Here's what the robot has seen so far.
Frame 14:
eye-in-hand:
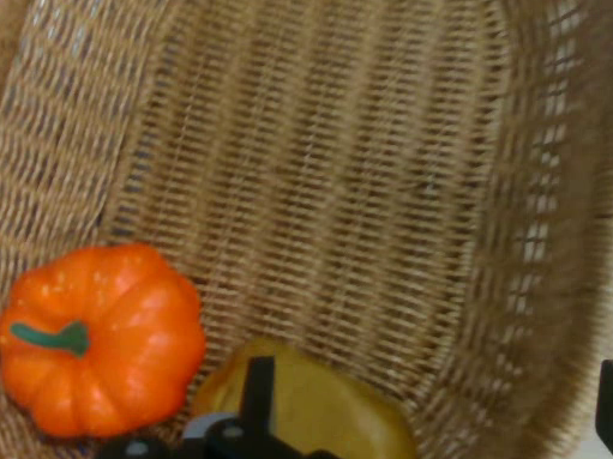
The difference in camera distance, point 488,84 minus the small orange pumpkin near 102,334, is 5.0 cm.
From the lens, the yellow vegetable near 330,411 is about 26.1 cm away.
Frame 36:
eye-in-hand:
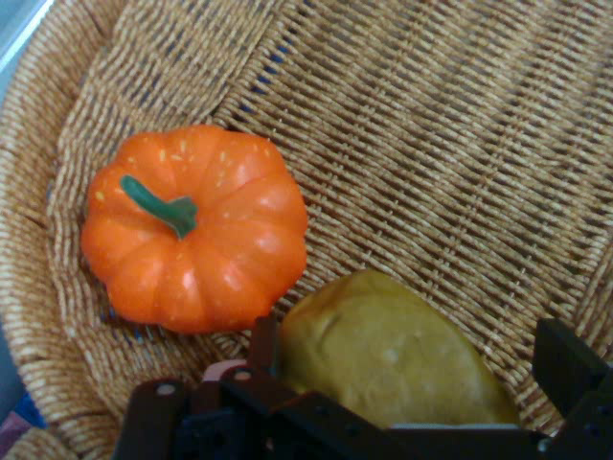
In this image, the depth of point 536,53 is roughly 25.9 cm.
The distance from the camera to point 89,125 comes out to 22.7 cm.
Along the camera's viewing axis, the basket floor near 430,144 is 25.2 cm out.
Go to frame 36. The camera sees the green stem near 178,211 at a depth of 19.2 cm.
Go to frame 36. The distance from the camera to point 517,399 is 22.5 cm.
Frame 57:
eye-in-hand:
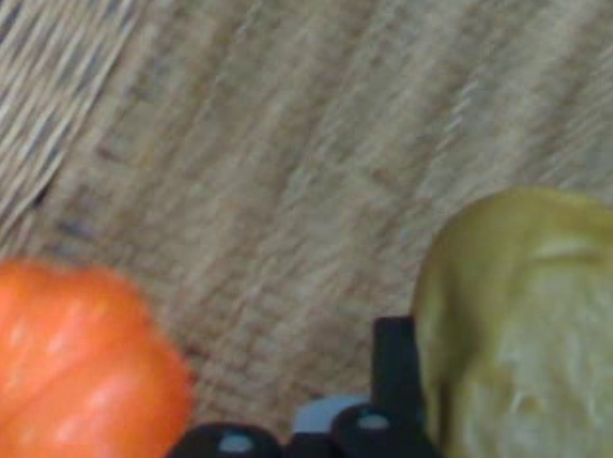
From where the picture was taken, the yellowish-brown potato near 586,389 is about 15.3 cm away.
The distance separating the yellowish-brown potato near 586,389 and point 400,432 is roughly 3.4 cm.
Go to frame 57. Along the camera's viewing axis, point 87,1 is 31.3 cm out.
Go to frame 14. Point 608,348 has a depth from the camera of 23.3 cm.
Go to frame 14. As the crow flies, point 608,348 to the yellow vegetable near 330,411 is 9.7 cm.
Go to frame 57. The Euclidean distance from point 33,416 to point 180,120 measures 9.5 cm.
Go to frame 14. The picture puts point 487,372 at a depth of 29.5 cm.
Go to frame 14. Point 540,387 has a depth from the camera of 25.9 cm.
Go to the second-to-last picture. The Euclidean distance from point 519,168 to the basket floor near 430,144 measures 3.8 cm.
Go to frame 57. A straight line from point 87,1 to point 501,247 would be 18.3 cm long.
